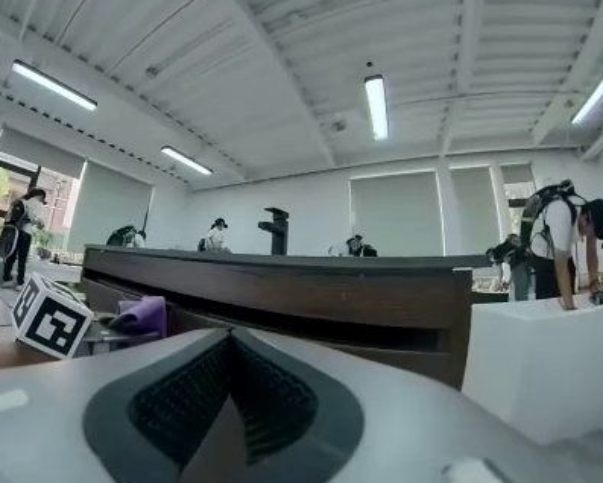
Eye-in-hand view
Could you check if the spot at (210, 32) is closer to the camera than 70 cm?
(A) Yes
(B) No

(B) No

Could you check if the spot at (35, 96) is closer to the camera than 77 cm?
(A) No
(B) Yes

(A) No

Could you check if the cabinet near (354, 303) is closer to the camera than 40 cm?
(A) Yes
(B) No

(A) Yes

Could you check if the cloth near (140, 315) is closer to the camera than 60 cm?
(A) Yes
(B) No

(A) Yes

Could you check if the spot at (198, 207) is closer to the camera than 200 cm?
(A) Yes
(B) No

(B) No

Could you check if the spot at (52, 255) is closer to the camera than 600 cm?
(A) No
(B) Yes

(B) Yes

